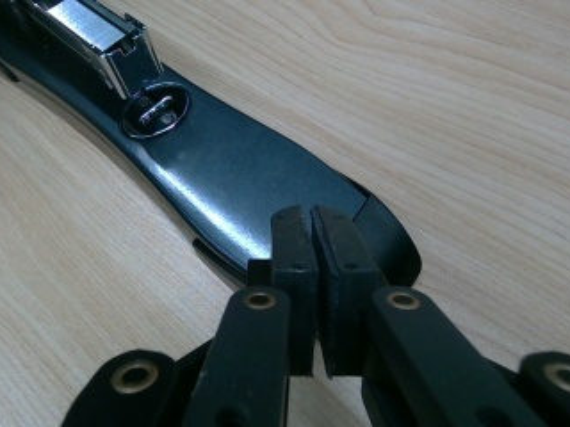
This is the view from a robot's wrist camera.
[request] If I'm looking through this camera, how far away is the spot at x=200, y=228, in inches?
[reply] 5in
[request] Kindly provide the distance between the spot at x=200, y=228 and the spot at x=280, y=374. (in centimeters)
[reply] 9cm
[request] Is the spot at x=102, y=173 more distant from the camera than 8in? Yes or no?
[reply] no
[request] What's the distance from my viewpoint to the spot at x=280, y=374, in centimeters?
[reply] 4cm
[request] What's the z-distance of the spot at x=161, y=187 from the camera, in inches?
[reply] 5in
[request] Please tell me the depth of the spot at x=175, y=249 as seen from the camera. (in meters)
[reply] 0.13m
